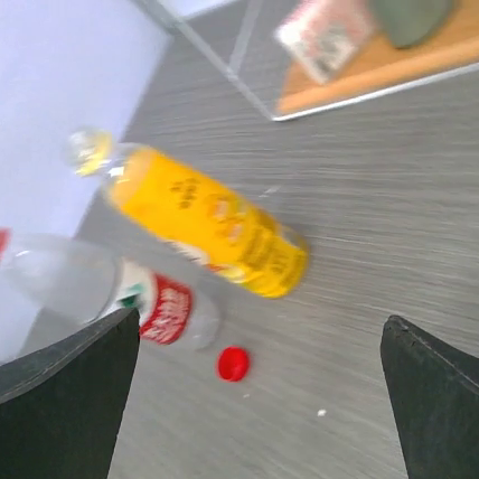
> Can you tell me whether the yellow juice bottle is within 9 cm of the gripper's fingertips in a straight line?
no
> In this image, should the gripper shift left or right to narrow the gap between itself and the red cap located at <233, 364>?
left
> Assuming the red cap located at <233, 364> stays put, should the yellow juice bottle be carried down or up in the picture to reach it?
down
